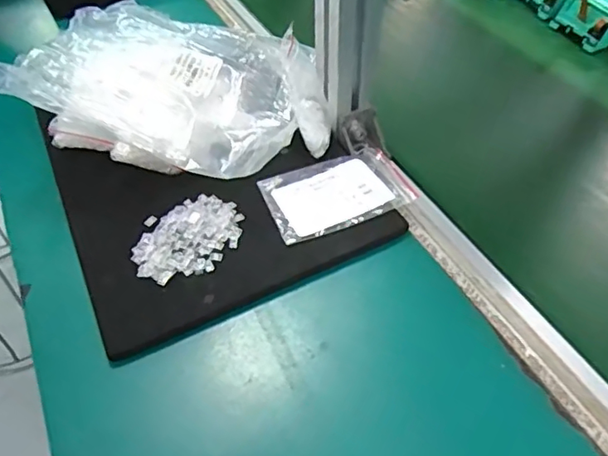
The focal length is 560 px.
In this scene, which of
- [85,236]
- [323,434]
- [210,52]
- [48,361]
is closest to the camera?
[323,434]

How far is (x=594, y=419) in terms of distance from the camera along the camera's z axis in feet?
1.190

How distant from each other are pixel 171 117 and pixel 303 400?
0.264 meters

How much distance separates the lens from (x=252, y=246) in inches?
17.64

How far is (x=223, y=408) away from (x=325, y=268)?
12.8 centimetres

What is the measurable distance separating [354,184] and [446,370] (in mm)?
176

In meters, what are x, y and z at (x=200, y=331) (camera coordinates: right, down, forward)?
(-0.076, 0.075, 0.409)

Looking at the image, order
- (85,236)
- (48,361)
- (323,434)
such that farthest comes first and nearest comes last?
(85,236) → (48,361) → (323,434)

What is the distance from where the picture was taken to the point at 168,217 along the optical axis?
0.465m

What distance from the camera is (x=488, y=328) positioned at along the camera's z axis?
402 millimetres

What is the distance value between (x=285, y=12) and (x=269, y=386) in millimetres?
652

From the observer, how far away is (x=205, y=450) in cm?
35.8

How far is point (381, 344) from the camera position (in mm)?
396

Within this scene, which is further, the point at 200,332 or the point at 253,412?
the point at 200,332

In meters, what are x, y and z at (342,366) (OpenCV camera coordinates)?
(0.026, 0.094, 0.387)

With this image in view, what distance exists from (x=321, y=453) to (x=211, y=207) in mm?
218

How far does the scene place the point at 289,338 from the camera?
0.401 m

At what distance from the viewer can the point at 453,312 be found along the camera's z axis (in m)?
0.411

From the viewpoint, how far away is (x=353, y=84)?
0.497 m

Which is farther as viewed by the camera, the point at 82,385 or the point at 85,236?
the point at 85,236

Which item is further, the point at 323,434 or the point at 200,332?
the point at 200,332

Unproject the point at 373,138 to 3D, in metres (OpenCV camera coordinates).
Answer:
(0.067, -0.086, 0.539)

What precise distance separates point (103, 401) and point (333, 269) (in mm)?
188
